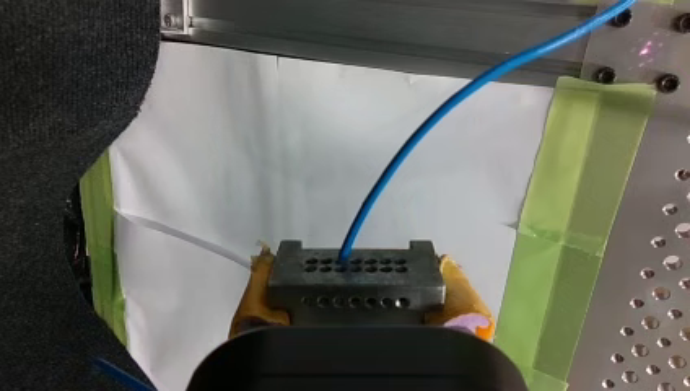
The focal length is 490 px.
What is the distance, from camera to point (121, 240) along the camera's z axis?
1.629ft

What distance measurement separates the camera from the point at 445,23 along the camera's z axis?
0.30 metres

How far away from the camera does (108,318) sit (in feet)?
1.80

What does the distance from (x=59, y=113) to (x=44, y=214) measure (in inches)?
6.27

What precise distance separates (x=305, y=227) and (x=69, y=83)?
0.19m

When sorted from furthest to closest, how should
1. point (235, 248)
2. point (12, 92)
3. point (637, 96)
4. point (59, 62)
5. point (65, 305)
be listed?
point (65, 305) → point (235, 248) → point (59, 62) → point (12, 92) → point (637, 96)

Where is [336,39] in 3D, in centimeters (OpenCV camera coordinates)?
(-0.8, -11.6, 33.5)

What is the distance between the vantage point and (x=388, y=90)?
0.33m

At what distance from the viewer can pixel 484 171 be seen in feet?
1.02

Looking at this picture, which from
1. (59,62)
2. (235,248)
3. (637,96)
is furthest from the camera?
(235,248)

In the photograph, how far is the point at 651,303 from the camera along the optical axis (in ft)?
0.95

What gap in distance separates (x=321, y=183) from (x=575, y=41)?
19.1 centimetres

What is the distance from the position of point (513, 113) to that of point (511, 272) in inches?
4.07

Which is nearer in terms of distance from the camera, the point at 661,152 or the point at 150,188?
the point at 661,152

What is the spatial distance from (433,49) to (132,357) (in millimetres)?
467

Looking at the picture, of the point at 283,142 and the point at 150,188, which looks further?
the point at 150,188

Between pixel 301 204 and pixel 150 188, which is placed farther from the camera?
pixel 150 188

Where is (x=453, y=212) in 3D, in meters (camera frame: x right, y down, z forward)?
(0.071, 0.002, 0.329)

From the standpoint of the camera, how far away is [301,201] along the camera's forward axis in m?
0.39

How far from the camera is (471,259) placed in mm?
333

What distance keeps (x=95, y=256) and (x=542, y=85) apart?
469 mm

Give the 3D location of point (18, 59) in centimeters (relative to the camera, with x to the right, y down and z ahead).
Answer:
(-19.4, -8.9, 29.0)

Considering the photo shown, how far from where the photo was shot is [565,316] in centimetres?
31.5
